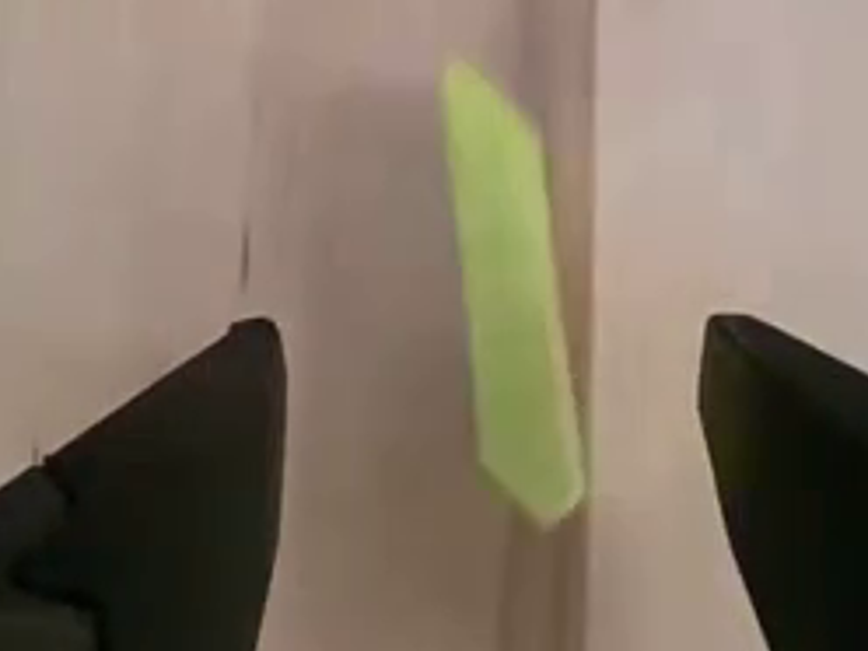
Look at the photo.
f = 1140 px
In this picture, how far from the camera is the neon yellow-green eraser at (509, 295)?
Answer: 13.6cm
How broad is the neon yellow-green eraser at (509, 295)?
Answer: 1.2cm
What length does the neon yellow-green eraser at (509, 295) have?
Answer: 5.4cm
